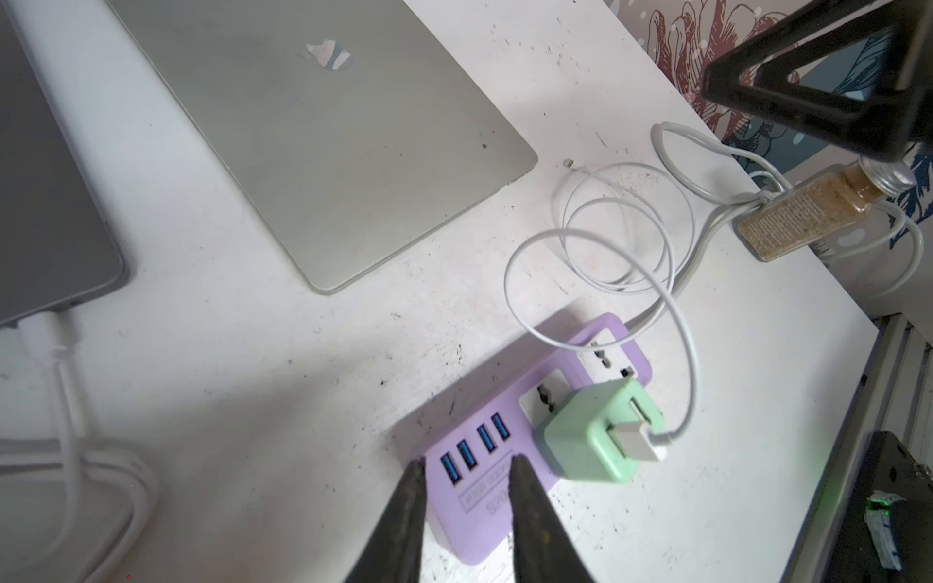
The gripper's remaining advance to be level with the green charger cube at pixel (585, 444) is three centimetres.
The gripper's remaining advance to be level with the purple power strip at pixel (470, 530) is two centimetres.
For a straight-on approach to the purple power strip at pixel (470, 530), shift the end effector zero centimetres to the right and seven centimetres down.
